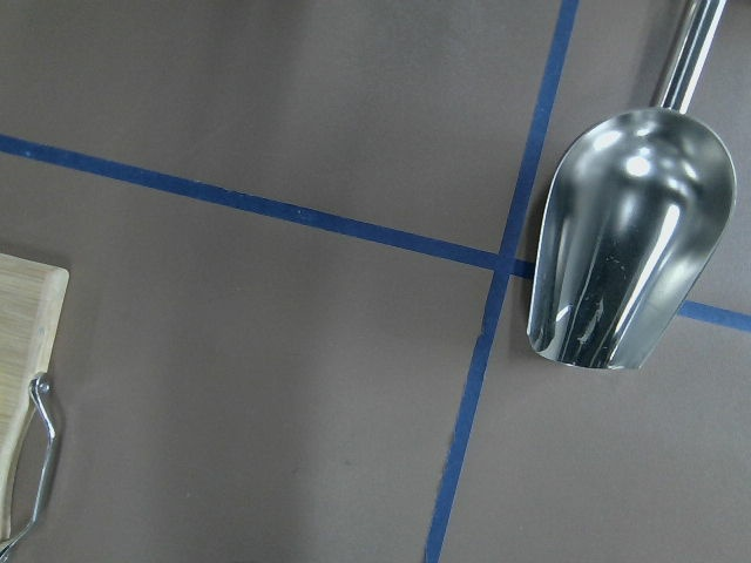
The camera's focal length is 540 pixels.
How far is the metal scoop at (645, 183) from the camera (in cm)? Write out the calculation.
True size ≈ 9.5 cm
Opposite edges: (569, 147), (726, 222)
Size in pixels = √((726 - 569)² + (222 - 147)²) = 174 px
Distance = focal length · true size / size in pixels = 540 · 9.5 / 174 = 29.5 cm
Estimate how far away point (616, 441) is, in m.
0.333
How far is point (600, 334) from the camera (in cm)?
30.8
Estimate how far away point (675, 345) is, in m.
0.332
